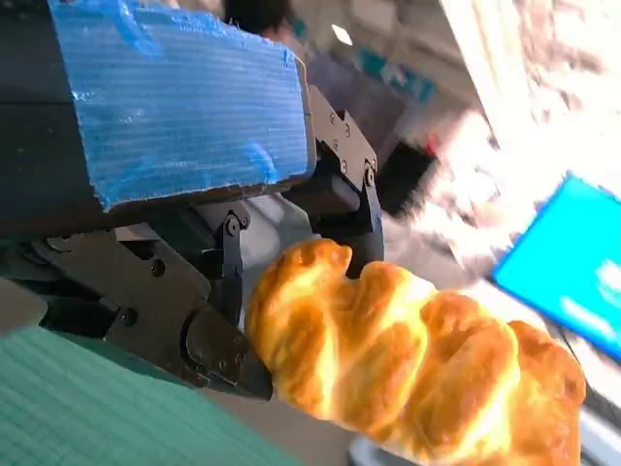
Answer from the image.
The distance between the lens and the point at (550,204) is 91.3cm.
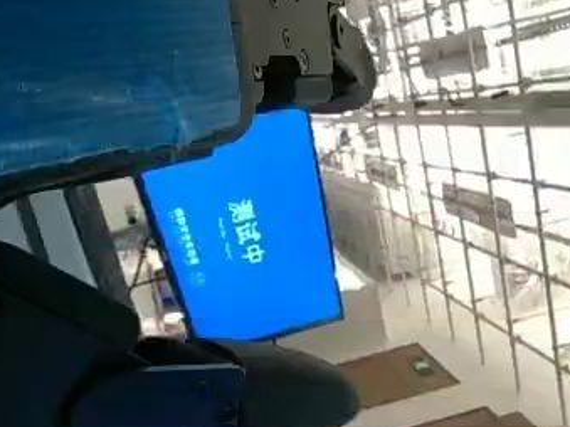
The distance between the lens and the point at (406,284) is 523.5cm.
